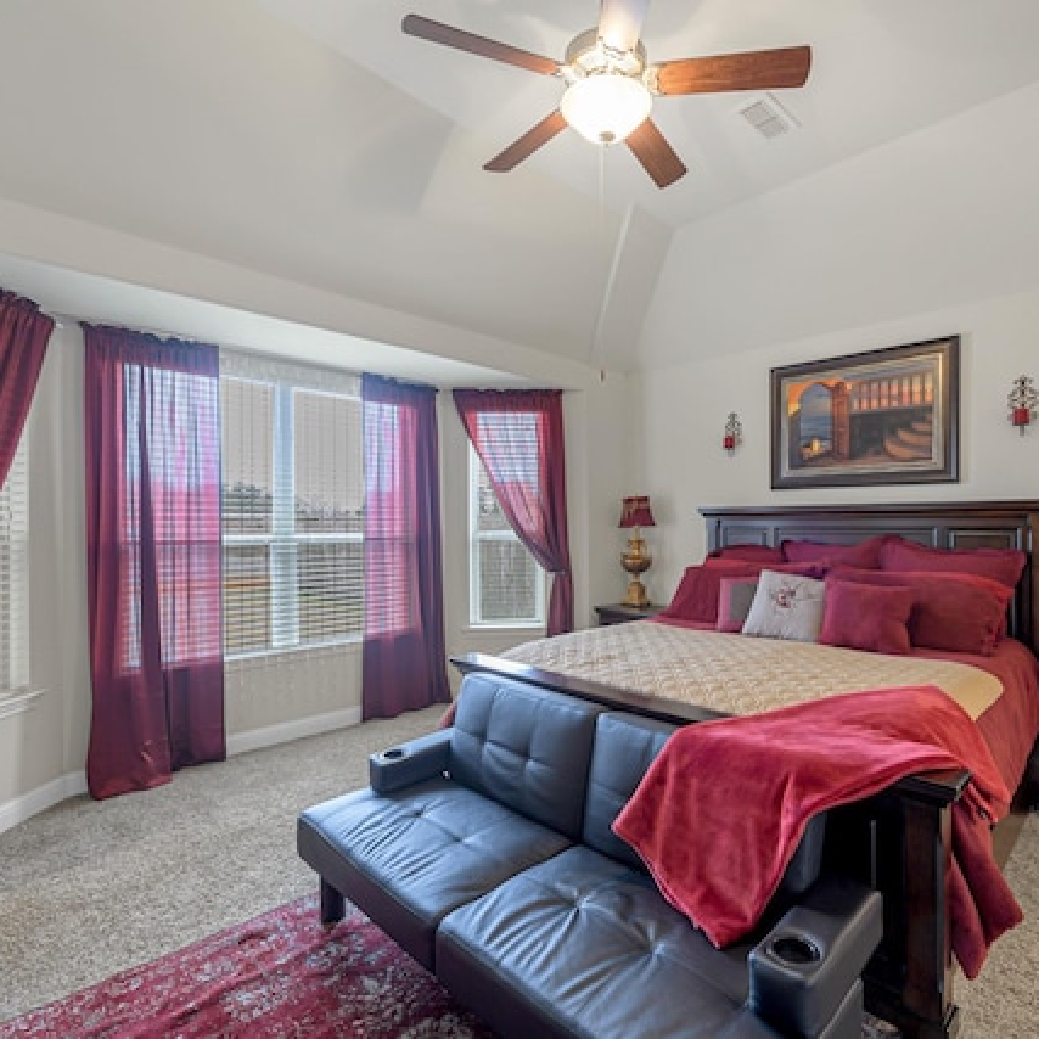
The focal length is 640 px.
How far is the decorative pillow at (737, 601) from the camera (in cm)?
358.2
